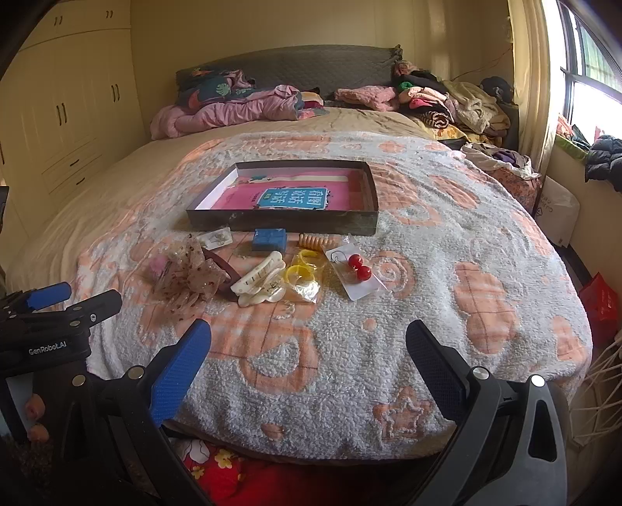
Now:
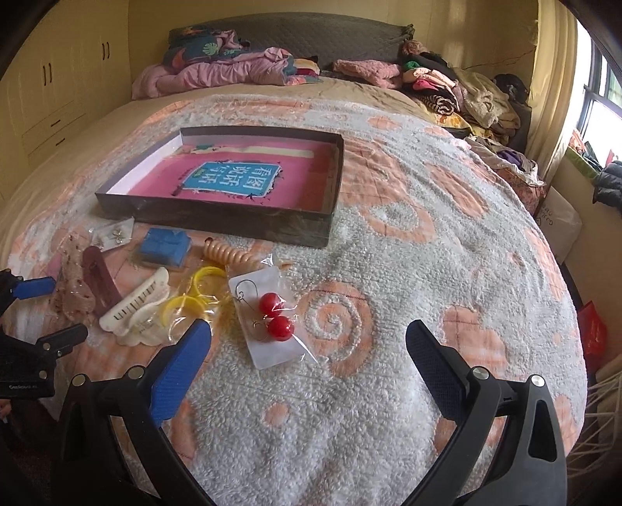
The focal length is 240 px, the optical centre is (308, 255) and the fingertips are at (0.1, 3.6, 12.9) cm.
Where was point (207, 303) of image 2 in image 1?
[312, 268]
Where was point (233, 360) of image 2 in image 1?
[335, 299]
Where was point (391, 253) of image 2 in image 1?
[415, 233]
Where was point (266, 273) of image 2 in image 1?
[346, 246]
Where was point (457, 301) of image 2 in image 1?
[462, 258]
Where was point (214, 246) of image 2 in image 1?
[307, 237]
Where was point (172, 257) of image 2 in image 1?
[280, 245]
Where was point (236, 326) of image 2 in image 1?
[332, 281]
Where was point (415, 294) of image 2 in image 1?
[434, 254]
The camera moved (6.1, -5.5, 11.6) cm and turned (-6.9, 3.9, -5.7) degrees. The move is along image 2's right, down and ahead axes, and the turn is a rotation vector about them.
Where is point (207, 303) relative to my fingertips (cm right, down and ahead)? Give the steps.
Match in image 1: (312, 268)
Lens distortion: too large to triangulate
Depth ≈ 16.7 cm
Right of the camera ≈ -7.7 cm
Down from the camera ≈ 3.6 cm
From the fingertips = (right, down, depth) - fingertips = (-7.7, 3.6, 16.7) - (0.1, 3.6, 12.9) = (-7.8, 0.0, 3.8) cm
Between the fingers? no
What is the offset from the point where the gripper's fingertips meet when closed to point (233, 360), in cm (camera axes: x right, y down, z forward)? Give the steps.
Match in image 1: (335, 299)
Lens distortion: too large to triangulate
Depth ≈ 14.9 cm
Right of the camera ≈ -5.2 cm
Down from the camera ≈ 7.3 cm
From the fingertips = (right, down, depth) - fingertips = (-5.2, 7.3, 14.9) - (0.1, 3.6, 12.9) = (-5.3, 3.7, 2.0) cm
Between the fingers? no
